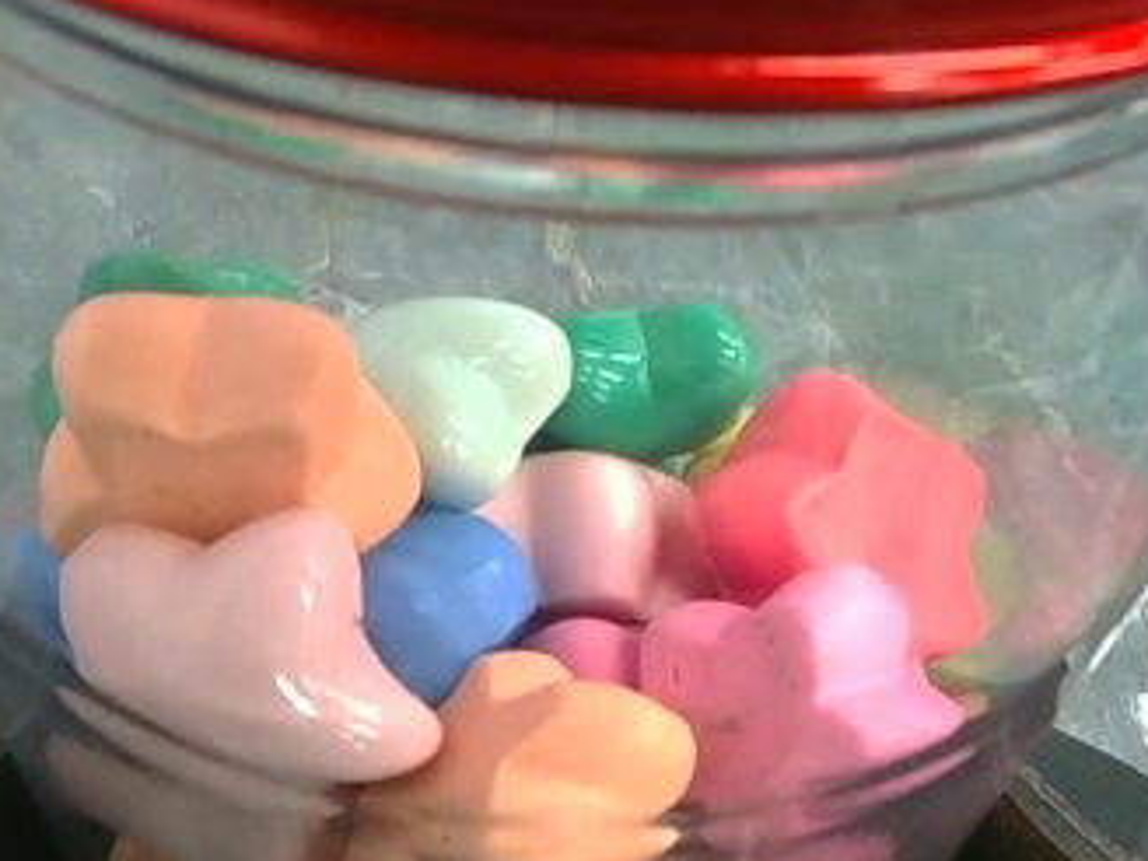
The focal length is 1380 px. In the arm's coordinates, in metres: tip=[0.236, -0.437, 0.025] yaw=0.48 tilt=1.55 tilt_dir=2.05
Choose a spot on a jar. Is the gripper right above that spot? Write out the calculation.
Jar: pixel (530, 456)
Where the gripper would land: (479, 713)
Gap right in the picture ~ -0.007 m, ignoring height (the point only appears right of the landing spot because of the viewpoint)
Gap up in the picture ~ -0.021 m, ignoring height (the point only appears above the landing spot because of the viewpoint)
Picture right, in the arm's axes = (cos(yaw), sin(yaw)) = (cos(0.48), sin(0.48)) = (0.887, 0.462)
Picture up, in the arm's axes = (-sin(yaw), cos(yaw)) = (-0.462, 0.887)
Move = gap right * picture right + gap up * picture up = -0.007 * (0.887, 0.462) + (-0.021) * (-0.462, 0.887) = (0.003, -0.022) m
Goal = tip + move = (0.236, -0.437) + (0.003, -0.022) = (0.239, -0.459) m
Distance to move = sqrt(0.003**2 + (-0.022)**2) = 0.022 m
Lined up (within 0.02 m)? 0.022 >= 0.02, so no
